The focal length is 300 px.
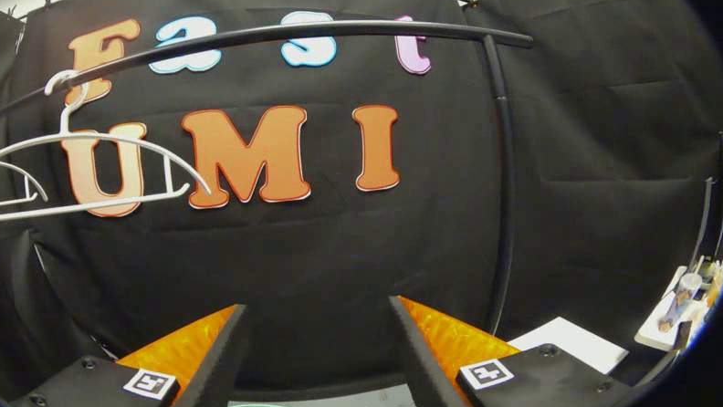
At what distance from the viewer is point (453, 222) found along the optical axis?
3.627 ft

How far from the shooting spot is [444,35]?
0.255 m

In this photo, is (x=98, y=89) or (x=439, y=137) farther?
(x=439, y=137)

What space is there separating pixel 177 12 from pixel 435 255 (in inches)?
54.82

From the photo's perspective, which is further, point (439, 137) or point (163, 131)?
point (439, 137)

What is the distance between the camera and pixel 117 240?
0.701 m

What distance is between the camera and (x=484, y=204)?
1.155 metres

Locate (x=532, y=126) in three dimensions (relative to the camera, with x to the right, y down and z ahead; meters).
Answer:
(0.677, -0.313, 0.959)

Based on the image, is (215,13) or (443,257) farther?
(443,257)

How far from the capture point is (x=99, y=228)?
67.1cm

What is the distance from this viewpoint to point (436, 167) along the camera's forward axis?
1.039m

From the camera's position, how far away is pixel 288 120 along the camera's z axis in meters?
0.835

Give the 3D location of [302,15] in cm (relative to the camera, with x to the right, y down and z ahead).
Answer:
(-17.4, -73.4, 80.1)

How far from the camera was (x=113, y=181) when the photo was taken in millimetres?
656

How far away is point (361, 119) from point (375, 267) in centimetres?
58.3

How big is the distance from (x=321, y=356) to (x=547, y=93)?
1.458 meters

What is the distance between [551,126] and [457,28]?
907mm

